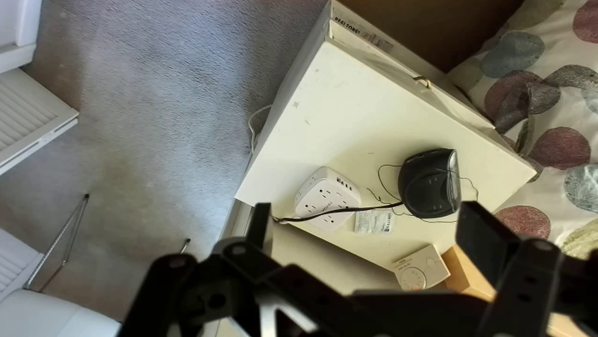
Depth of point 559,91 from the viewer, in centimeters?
82.3
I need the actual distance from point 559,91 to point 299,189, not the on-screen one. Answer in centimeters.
67.9
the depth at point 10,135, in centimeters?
117.2
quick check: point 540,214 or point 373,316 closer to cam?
point 373,316
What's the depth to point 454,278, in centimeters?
73.8
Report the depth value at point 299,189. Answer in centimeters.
67.6
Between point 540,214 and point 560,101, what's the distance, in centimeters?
28.5
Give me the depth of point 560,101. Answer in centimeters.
81.8
